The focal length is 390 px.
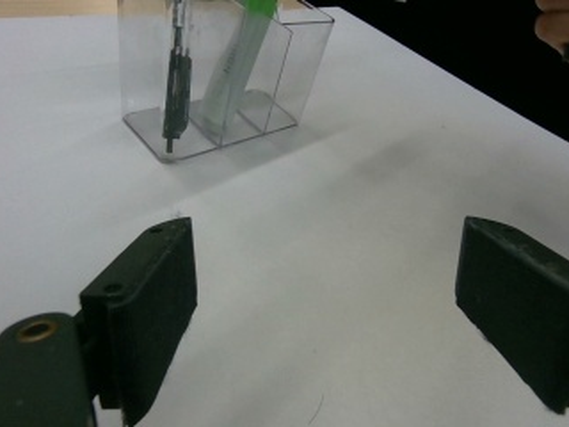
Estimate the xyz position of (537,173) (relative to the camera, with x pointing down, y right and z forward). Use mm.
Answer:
(-40, 255, 378)

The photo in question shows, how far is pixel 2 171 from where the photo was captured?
209mm

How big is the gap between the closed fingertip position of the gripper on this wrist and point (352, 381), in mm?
96

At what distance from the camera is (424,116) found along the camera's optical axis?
0.40 meters

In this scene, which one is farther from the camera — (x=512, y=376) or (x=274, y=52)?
(x=274, y=52)

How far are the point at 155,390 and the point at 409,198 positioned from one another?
24.9 centimetres

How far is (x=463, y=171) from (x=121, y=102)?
28.3 cm

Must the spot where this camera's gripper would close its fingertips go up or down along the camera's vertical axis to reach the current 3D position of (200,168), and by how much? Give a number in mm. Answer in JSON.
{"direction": "up", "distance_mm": 37}

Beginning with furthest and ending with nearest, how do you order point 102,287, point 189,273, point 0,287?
point 0,287, point 189,273, point 102,287

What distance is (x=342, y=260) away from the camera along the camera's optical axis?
0.23m

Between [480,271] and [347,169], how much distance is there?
0.21 m

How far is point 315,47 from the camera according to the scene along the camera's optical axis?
266mm

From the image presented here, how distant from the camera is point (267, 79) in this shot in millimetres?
255

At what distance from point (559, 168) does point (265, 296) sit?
37.6 centimetres

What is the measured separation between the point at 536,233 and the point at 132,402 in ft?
1.07

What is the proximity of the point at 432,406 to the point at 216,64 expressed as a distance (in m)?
0.21

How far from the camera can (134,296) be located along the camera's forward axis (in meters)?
0.07

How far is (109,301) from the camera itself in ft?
0.21

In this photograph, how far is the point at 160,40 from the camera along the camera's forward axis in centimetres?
19.7

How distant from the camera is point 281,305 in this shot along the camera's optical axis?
7.69 inches

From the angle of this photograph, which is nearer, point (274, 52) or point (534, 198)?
point (274, 52)

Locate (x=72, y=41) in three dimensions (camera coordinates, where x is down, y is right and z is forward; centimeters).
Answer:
(-14.1, -17.5, 32.1)

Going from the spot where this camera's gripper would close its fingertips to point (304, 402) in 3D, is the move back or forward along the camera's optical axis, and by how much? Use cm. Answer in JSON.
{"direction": "forward", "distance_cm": 5.1}

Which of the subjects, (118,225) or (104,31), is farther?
(104,31)

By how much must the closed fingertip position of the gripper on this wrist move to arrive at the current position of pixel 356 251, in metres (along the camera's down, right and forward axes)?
(0.016, 0.031, 0.123)

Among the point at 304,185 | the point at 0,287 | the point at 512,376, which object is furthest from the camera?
the point at 304,185

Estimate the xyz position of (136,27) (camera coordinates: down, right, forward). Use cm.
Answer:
(-10.1, -8.0, 21.0)
